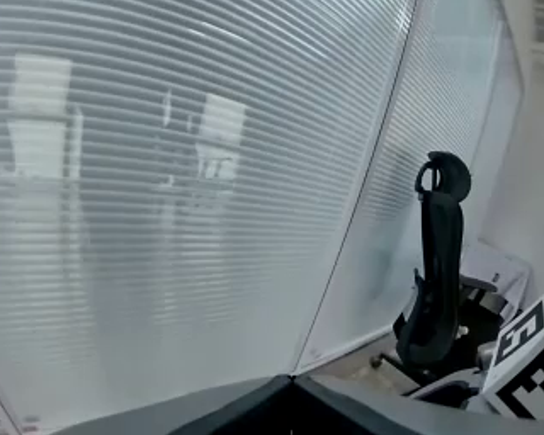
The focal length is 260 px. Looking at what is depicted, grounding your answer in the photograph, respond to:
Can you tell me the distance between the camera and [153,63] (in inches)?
17.96

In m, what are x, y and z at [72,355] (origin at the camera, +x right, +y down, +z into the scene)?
(-0.531, 0.344, 0.524)

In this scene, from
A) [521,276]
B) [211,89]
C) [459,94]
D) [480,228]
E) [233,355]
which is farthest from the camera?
[480,228]

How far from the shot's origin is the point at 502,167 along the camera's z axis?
1924 millimetres

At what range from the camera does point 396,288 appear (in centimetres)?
135.2

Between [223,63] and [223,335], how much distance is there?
751mm

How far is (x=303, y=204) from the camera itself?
77.3cm

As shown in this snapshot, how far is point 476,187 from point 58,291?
2.361 m

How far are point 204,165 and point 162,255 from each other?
9.29 inches

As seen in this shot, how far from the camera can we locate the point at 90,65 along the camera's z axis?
0.397 meters

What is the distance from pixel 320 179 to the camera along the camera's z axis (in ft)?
2.546

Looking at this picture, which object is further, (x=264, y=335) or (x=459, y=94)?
(x=459, y=94)

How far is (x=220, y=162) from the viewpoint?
59.7cm

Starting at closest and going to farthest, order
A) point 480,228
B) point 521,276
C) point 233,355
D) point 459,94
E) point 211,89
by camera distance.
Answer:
point 211,89 → point 233,355 → point 459,94 → point 521,276 → point 480,228

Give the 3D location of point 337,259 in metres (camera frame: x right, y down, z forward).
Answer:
(0.249, 0.157, 0.945)

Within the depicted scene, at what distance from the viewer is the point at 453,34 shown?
0.898m

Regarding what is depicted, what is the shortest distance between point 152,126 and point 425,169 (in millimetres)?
927

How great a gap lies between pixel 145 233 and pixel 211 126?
28.1cm

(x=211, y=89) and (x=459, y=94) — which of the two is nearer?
(x=211, y=89)

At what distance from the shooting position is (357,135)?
80.1cm

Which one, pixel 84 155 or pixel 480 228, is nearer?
pixel 84 155

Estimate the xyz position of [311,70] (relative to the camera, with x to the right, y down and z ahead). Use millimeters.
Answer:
(100, -391, 638)

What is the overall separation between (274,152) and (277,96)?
140 mm
